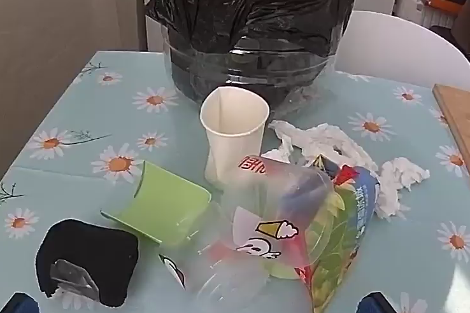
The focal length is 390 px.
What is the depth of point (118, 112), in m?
0.524
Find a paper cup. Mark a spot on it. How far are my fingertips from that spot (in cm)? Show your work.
Where the fingertips would meet: at (194, 288), depth ≈ 13.1 cm
Paper cup: at (234, 116), depth ≈ 40.6 cm
Forward = object depth − fingertip depth = 40.6 − 13.1 = 27.5 cm
Right of the fingertips ≈ 4.0 cm
Down from the fingertips ≈ -10.8 cm
Straight-line distance = √(forward² + right² + down²) = √(27.5² + 4.0² + (-10.8)²) = 29.8 cm
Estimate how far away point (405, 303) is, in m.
0.318
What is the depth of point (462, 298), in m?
0.315
